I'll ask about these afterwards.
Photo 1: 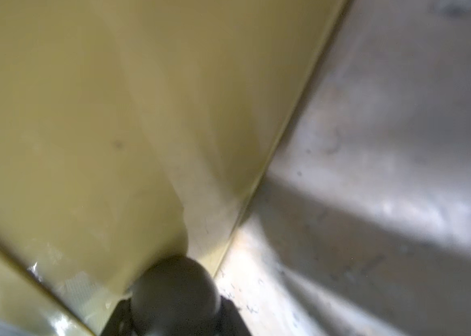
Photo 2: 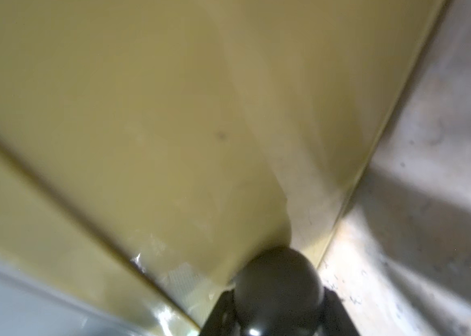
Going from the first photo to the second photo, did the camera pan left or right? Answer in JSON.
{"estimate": "left"}
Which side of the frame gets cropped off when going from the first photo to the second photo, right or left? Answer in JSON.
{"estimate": "right"}
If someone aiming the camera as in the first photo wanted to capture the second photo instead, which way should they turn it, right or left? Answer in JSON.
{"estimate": "left"}
